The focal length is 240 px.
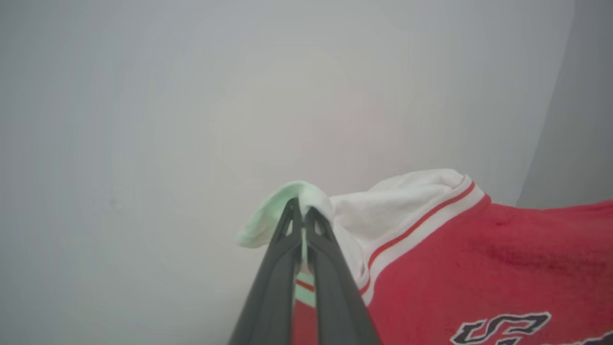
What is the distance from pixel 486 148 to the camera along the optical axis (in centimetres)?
43.5

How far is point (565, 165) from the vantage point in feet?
1.45

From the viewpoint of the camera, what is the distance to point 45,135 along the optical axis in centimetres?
25.0

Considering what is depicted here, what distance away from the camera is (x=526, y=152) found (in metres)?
0.44

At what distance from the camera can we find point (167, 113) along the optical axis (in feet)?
0.97

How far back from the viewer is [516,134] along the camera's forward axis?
1.444 feet

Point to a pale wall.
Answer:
[144, 119]

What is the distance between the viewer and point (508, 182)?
1.459 feet

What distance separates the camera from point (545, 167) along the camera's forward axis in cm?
44.1
